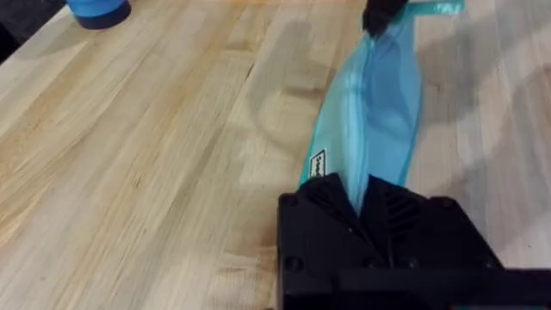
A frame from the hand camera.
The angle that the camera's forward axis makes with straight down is 34 deg.
